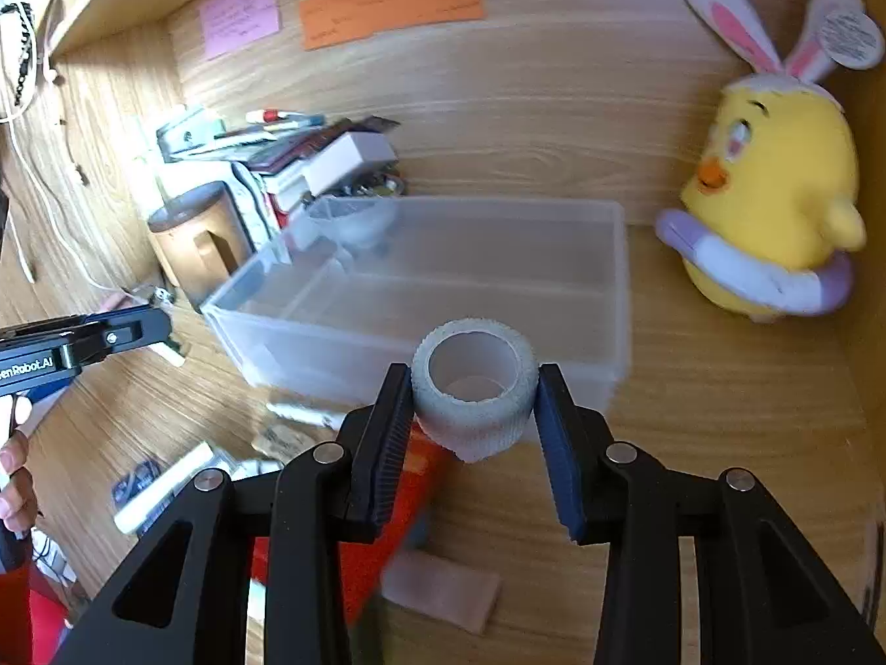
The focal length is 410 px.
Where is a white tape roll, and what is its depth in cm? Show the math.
Location: (476, 373)
Edge pixels: (475, 318), (475, 461)
Size in the image = 461 - 318 = 143 px
Physical size ~ 4.5 cm
Depth = focal length * physical size / size in the image = 410 * 4.5 / 143 = 12.9 cm
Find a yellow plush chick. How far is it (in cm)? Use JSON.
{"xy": [774, 180], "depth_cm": 18.8}
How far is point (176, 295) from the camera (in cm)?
39.8
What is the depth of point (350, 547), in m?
0.130
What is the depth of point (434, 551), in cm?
16.9
